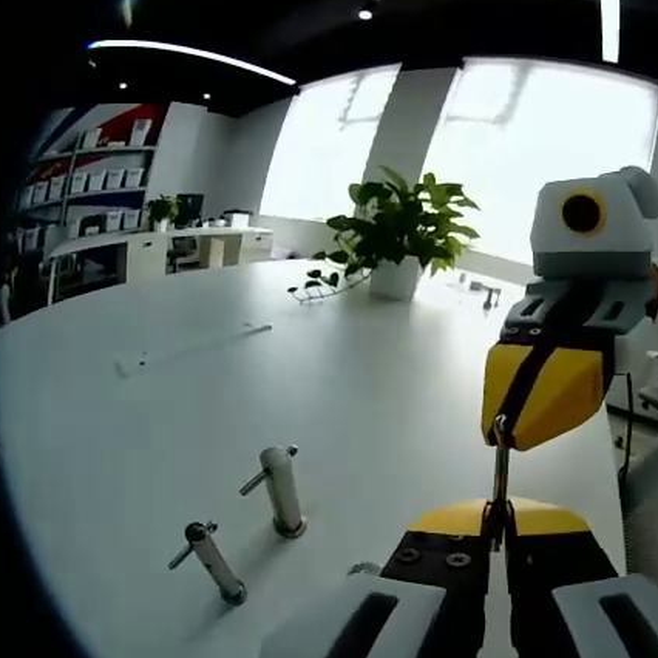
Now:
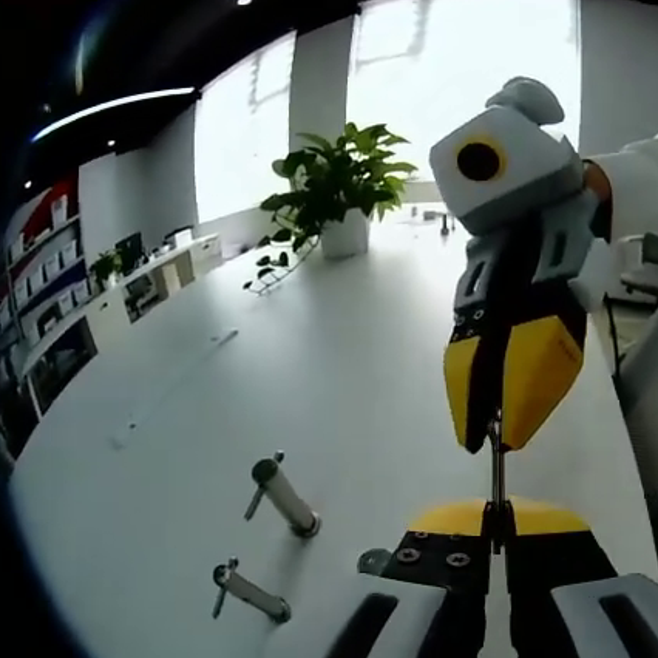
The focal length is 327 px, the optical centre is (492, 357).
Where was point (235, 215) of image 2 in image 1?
[294, 221]
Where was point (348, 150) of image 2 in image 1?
[421, 199]
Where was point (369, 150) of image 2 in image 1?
[441, 205]
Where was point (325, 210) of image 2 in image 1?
[385, 248]
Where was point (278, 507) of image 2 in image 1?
[272, 497]
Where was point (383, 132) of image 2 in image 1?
[458, 192]
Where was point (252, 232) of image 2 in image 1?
[305, 244]
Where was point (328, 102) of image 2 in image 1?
[411, 145]
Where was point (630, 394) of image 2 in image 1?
[630, 500]
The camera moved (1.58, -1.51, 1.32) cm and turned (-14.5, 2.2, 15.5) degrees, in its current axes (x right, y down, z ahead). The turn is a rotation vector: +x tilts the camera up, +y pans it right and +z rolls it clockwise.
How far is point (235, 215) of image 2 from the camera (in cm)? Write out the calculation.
In image 1: (294, 221)
Lens distortion: too large to triangulate
Depth ≈ 236.0 cm
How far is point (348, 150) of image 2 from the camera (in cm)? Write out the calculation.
In image 1: (421, 199)
Lens distortion: too large to triangulate
Depth ≈ 65.0 cm
